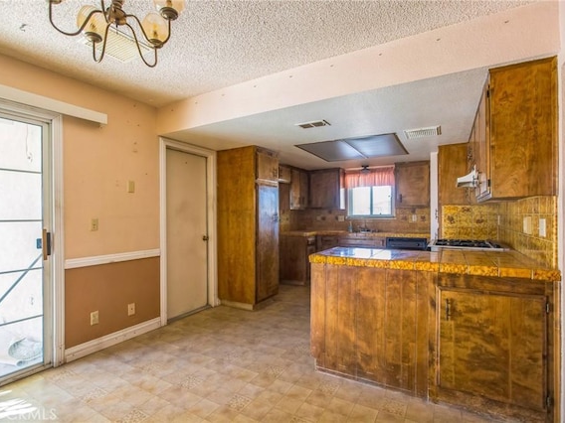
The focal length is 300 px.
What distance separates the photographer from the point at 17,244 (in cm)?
236

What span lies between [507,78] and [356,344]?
6.73ft

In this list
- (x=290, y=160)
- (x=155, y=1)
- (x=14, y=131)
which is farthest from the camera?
(x=290, y=160)

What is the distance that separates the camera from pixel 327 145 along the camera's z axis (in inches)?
152

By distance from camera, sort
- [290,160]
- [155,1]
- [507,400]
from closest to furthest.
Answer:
[155,1], [507,400], [290,160]

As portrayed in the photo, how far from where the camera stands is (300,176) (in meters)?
5.92

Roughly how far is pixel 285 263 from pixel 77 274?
11.2ft

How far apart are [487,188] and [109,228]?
324cm

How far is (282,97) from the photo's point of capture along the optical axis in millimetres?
2506

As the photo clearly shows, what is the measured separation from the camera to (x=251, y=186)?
3.94m

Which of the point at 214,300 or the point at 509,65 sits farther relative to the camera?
the point at 214,300

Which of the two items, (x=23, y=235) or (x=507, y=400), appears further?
(x=23, y=235)

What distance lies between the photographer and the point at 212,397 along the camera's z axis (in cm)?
206

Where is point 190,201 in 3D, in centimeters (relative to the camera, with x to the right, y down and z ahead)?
(-122, -14, 392)

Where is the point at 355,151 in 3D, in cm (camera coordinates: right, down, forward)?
(105, -86, 425)

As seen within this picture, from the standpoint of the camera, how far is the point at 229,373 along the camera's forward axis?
2.37 meters

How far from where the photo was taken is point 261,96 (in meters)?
2.62

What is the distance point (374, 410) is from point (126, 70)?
125 inches

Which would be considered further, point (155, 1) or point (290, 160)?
point (290, 160)

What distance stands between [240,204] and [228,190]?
0.28m

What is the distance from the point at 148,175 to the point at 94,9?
210 cm

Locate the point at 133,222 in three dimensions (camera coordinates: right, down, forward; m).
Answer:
(-1.57, 0.12, 3.13)

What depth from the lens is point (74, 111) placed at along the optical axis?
8.43ft
